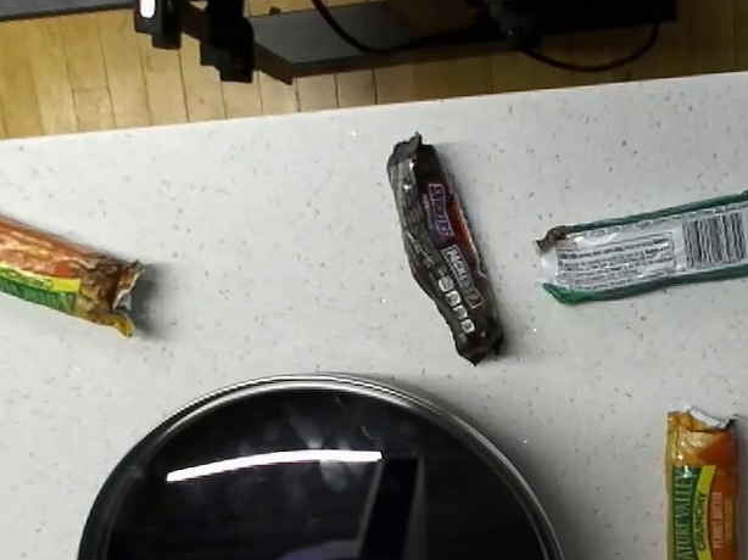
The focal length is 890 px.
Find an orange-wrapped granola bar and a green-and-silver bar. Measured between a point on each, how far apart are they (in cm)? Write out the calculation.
Orange-wrapped granola bar: at (29, 264), depth: about 49.9 cm
Green-and-silver bar: at (664, 248), depth: about 47.3 cm
Gap across the image: about 35.1 cm
Depth gap = 49.9 - 47.3 = 2.6 cm
Total distance = sqrt(gap across the image^2 + depth gap^2) = sqrt(35.1^2 + 2.6^2) = 35.2 cm
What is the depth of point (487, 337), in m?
0.486
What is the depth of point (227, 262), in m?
0.518
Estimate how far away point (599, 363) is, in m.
0.516
